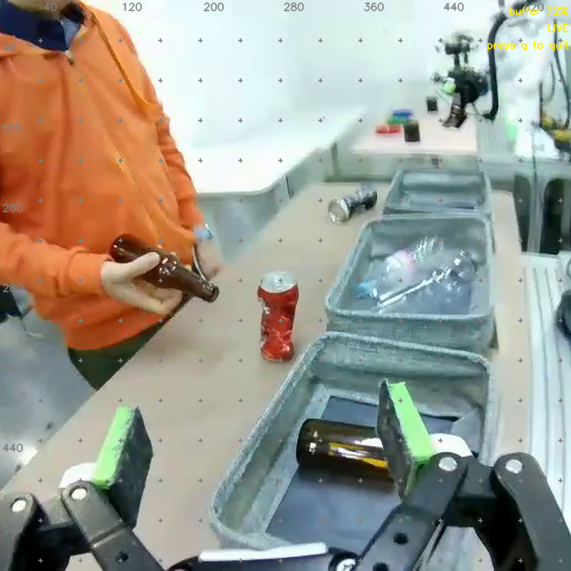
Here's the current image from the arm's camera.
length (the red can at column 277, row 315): 5.1 inches
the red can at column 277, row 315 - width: 1.8 inches
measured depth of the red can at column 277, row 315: 22.9 inches
